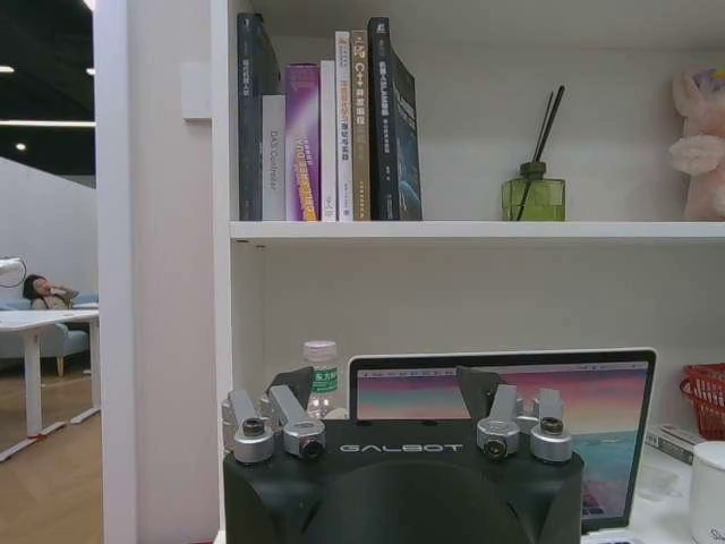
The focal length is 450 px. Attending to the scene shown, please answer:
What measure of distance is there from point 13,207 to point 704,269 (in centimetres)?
508.3

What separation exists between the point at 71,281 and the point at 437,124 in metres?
4.77

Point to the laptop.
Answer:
(600, 414)

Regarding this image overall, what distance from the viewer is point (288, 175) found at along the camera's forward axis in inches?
21.23

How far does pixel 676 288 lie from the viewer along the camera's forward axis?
2.487 feet

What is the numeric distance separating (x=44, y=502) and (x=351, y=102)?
7.449 ft

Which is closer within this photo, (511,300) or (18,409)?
(511,300)

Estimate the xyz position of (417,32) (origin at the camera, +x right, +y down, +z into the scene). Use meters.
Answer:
(0.083, -0.384, 0.681)

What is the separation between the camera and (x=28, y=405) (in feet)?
7.98

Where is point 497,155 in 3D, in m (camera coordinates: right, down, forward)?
(0.220, -0.204, 0.726)

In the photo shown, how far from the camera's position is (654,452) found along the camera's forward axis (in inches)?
26.33

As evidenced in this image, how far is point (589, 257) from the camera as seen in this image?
2.435 feet

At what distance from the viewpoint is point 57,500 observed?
1928 millimetres

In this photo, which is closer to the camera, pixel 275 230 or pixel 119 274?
pixel 275 230

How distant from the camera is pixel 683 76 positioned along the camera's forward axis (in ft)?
2.36

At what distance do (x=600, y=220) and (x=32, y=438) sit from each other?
3111mm

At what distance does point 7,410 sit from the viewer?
10.214ft

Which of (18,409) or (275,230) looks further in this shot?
(18,409)
